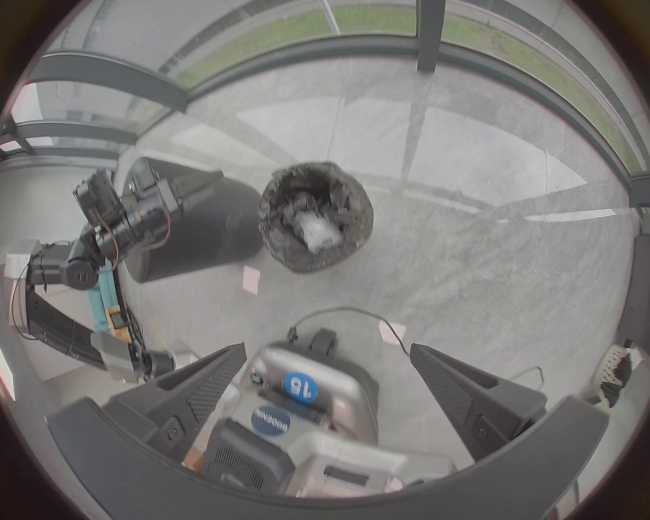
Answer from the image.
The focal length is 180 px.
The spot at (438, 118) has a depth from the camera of 40.3 centimetres.
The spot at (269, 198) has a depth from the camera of 37.9 centimetres.
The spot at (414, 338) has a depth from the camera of 53.3 centimetres.
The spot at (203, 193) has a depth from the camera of 37.3 centimetres.
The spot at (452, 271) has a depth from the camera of 47.0 centimetres.
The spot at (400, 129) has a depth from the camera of 45.4 centimetres.
